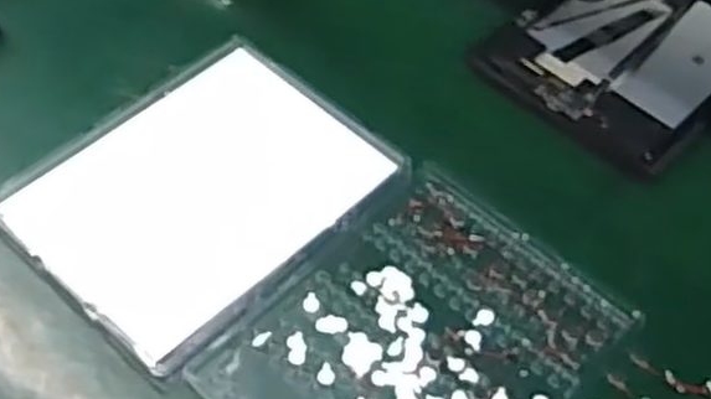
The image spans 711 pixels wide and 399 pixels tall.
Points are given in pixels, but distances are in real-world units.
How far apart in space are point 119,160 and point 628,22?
428 millimetres

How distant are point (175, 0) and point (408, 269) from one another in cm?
28.5

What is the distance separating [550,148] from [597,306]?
0.402 feet

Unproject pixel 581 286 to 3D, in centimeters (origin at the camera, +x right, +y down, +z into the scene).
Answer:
(13.6, 5.2, 55.7)

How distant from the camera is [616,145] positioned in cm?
62.5

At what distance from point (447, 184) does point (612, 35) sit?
7.48 inches

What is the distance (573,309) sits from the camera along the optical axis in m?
0.55

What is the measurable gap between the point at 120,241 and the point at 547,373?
1.371 ft

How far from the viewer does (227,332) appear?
524mm

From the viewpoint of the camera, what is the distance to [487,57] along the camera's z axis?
0.68 metres

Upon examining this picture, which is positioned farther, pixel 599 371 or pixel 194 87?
pixel 194 87

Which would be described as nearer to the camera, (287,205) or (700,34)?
(700,34)

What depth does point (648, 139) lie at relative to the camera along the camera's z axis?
0.63m

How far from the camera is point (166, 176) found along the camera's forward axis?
809 millimetres

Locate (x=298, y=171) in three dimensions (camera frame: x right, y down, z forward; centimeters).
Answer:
(-5.1, -2.5, 83.1)

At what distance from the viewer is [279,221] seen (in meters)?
0.83

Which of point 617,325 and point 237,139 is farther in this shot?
point 237,139

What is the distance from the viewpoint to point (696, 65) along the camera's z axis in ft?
2.20

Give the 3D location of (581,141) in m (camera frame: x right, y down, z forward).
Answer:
(0.153, -0.039, 0.627)

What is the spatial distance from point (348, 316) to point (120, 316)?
0.33 meters

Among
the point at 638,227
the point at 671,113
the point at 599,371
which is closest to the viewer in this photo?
the point at 599,371

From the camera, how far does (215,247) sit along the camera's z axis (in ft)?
2.72

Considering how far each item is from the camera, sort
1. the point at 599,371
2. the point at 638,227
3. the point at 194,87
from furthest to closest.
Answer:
the point at 194,87 → the point at 638,227 → the point at 599,371
